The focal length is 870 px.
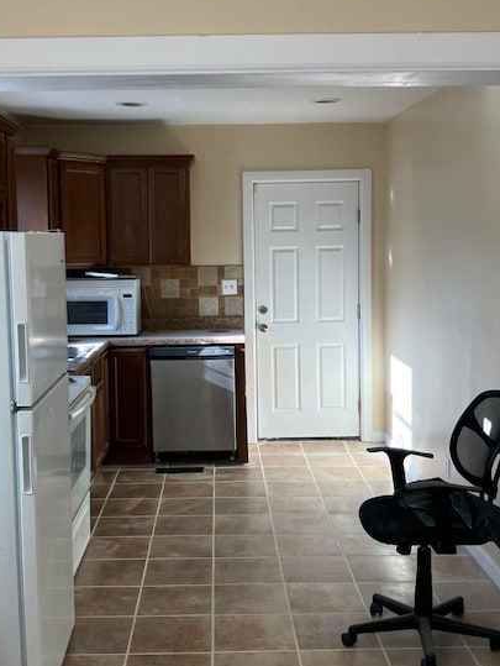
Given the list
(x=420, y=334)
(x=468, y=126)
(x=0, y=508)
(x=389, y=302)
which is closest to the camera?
(x=0, y=508)

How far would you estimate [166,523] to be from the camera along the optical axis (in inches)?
189

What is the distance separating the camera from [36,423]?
8.96ft

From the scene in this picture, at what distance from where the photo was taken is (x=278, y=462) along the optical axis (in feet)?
19.9

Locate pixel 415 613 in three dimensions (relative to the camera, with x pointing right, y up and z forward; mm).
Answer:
(641, -1086, 3361)

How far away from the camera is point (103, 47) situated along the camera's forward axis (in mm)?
1890

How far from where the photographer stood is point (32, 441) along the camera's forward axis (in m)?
2.68

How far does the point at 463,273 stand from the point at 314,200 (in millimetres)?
2279

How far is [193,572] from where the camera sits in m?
4.10

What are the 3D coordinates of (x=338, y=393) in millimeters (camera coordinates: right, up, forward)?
(675, -460, 6617)

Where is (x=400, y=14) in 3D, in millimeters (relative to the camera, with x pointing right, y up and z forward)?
(327, 692, 1913)

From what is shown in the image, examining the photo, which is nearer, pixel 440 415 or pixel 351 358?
pixel 440 415

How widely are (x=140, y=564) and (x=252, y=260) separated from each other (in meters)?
2.88

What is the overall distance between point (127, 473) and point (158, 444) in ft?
0.99

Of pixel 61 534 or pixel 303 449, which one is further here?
pixel 303 449

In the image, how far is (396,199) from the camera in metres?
6.00

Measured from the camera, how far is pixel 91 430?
5381 millimetres

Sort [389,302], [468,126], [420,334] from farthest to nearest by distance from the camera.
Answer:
1. [389,302]
2. [420,334]
3. [468,126]

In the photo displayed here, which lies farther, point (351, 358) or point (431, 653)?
point (351, 358)

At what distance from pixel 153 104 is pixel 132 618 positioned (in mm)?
3125

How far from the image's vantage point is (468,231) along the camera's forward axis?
427 centimetres

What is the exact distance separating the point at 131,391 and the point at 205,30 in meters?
4.15

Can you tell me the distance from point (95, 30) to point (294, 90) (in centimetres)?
323
